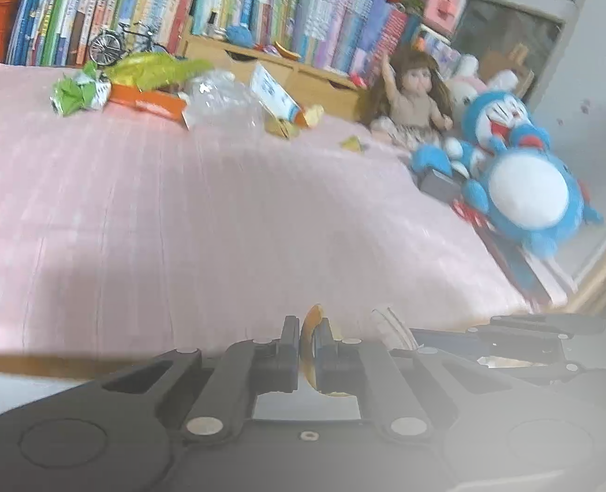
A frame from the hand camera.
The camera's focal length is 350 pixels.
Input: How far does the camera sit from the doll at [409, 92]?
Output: Approx. 70.2 cm.
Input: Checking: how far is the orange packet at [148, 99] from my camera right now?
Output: Approx. 38.3 cm.
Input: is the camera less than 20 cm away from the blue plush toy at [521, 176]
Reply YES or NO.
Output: NO.
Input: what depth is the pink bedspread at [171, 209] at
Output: Approx. 27.0 cm.
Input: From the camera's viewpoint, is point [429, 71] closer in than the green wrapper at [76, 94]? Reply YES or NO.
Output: NO.
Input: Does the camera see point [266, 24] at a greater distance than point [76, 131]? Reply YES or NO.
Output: YES.
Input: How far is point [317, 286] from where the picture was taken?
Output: Approx. 26.5 cm.
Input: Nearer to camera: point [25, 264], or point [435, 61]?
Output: Point [25, 264].
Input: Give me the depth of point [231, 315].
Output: Approx. 21.2 cm.
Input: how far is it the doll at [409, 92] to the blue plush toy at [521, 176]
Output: Approx. 33.0 cm.
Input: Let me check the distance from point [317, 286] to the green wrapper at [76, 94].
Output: Approx. 35.3 cm.
